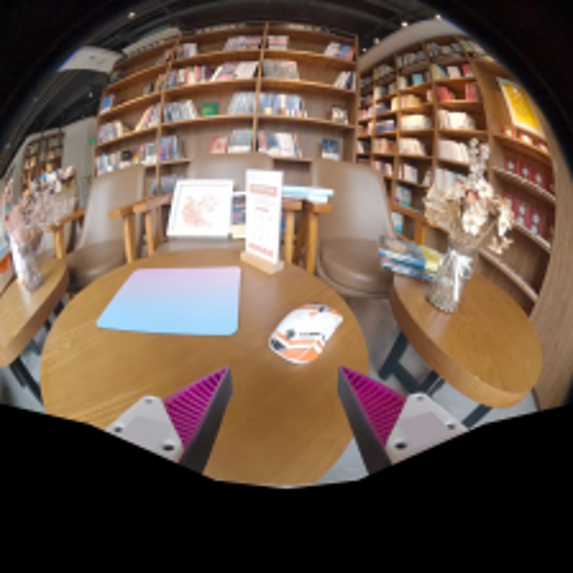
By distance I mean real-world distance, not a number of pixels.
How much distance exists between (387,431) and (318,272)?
2.670 feet

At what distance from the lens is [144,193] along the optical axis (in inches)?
36.45

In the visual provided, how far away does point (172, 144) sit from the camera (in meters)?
1.467

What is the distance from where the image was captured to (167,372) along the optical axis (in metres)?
0.239

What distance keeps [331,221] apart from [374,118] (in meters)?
3.074

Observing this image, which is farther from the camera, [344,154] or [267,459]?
[344,154]

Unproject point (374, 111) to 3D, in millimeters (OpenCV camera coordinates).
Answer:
(1415, -2801, 2533)

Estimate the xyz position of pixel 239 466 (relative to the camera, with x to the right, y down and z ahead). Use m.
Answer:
(-0.045, 0.171, 0.154)

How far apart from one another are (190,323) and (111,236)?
106.2 cm

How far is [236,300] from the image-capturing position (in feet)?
1.256

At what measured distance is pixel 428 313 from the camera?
392mm

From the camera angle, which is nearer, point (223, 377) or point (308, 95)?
point (223, 377)

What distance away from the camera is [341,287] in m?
0.780

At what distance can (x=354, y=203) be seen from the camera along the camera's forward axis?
105.6 centimetres

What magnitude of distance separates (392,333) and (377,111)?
341.7cm

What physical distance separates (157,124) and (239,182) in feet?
4.362

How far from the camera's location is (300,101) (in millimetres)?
1362

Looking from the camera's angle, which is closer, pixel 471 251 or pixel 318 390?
pixel 318 390

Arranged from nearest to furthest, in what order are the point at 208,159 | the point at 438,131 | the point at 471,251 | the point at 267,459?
the point at 267,459, the point at 471,251, the point at 208,159, the point at 438,131

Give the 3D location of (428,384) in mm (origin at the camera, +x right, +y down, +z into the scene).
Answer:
(314, 220, 385)

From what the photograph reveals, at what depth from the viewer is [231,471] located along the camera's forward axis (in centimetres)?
14.7

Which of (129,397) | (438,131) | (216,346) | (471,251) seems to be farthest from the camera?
(438,131)

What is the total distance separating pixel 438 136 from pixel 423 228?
1668 mm
